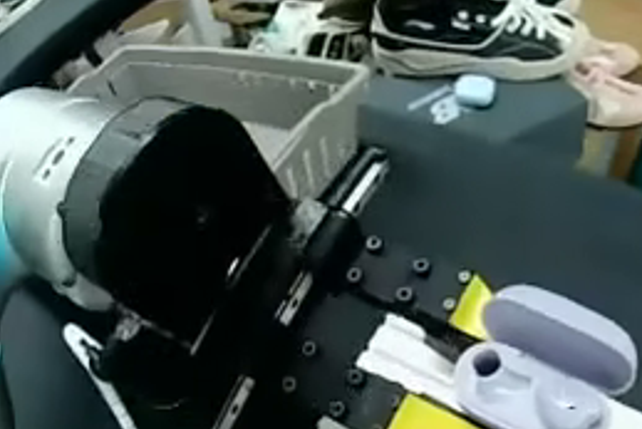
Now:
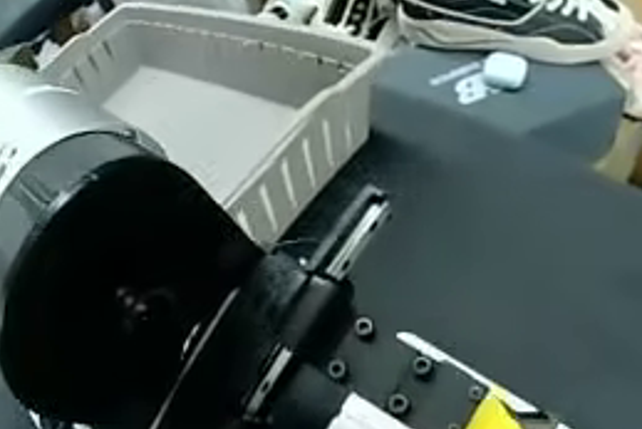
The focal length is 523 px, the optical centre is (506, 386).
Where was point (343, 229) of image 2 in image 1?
[352, 181]
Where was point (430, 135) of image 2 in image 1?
[415, 146]
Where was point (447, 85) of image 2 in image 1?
[423, 108]
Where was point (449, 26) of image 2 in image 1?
[421, 54]
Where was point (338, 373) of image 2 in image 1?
[355, 277]
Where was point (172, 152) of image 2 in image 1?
hidden
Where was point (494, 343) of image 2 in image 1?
hidden
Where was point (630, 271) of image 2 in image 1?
[598, 241]
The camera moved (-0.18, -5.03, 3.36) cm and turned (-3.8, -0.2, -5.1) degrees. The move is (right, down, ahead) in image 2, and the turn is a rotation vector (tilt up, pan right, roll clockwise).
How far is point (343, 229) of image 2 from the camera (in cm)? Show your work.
Match in image 1: (352, 181)
Lens distortion: too large to triangulate
Depth ≈ 14.7 cm
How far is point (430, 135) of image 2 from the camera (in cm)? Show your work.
Match in image 1: (415, 146)
Lens distortion: too large to triangulate
Depth ≈ 35.6 cm
